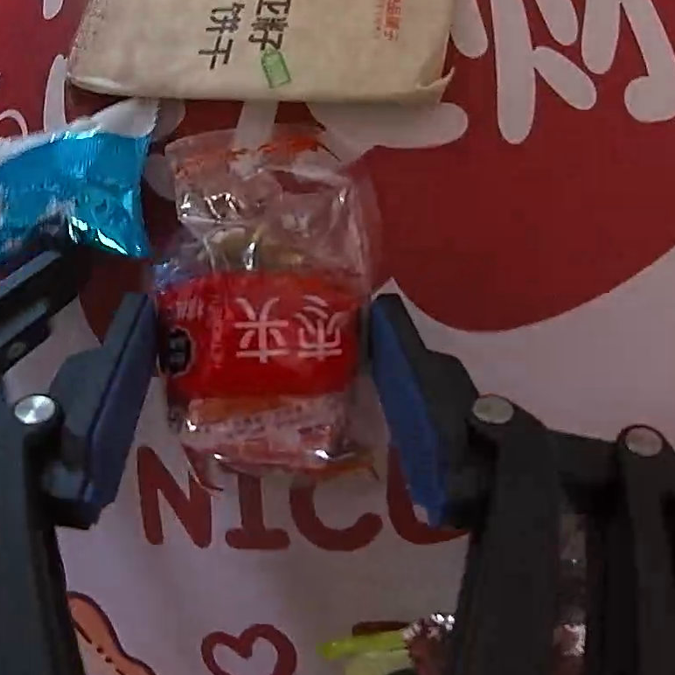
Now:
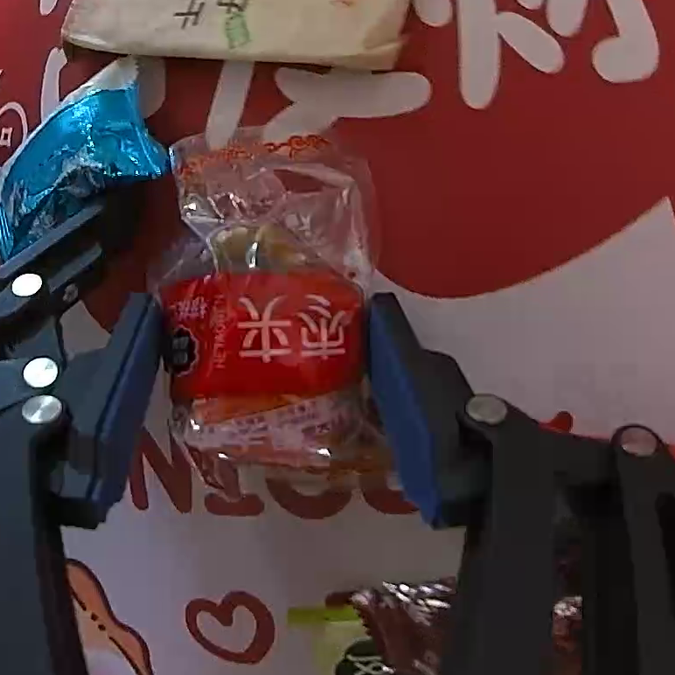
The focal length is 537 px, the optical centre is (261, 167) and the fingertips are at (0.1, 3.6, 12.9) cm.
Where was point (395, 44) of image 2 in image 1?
[442, 80]
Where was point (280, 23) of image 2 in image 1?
[318, 57]
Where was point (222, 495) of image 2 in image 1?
[244, 529]
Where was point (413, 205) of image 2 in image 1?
[448, 239]
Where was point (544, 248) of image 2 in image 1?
[572, 284]
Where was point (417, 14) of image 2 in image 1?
[455, 45]
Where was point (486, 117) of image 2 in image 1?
[522, 153]
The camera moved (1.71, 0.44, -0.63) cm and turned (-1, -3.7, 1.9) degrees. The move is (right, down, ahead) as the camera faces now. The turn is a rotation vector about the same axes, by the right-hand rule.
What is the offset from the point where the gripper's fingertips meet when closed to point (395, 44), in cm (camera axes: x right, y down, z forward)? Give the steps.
Match in image 1: (442, 80)
Lens distortion: small
Without the rotation = (442, 80) rotated by (1, 3.7, -1.9) degrees = (479, 61)
Disparity in x = 479 − 395 = 84 px
Pixels from centre = 479 − 261 = 218 px
Depth = (focal length × move right − pixels from centre × move ahead) / disparity = (537 × 1.71 − 218 × (-0.63)) / 84 = (918.27 − (-137.34)) / 84 = 1055.61 / 84 = 12.6 cm
Right of the camera ≈ 3.3 cm
Down from the camera ≈ -3.0 cm
Offset = (right, down, depth) − fingertips = (3.3, -3.0, 12.6) − (0.1, 3.6, 12.9) = (3.2, -6.6, -0.3) cm
Between the fingers? no
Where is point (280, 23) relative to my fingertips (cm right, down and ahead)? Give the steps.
Match in image 1: (318, 57)
Lens distortion: small
Without the rotation = (318, 57) rotated by (1, 3.7, -1.9) degrees = (350, 44)
Disparity in x = 350 − 280 = 70 px
Pixels from centre = 350 − 261 = 89 px
Depth = (focal length × move right − pixels from centre × move ahead) / disparity = (537 × 1.71 − 89 × (-0.63)) / 70 = (918.27 − (-56.07)) / 70 = 974.34 / 70 = 13.9 cm
Right of the camera = (x − centre x) × depth / focal length = (280 − 261) × 13.9 / 537 = 0.5 cm
Down from the camera = (y − centre y) × depth / focal length = (23 − 167) × 13.9 / 537 = -3.7 cm
Offset = (right, down, depth) − fingertips = (0.5, -3.7, 13.9) − (0.1, 3.6, 12.9) = (0.4, -7.3, 1.0) cm
Between the fingers? no
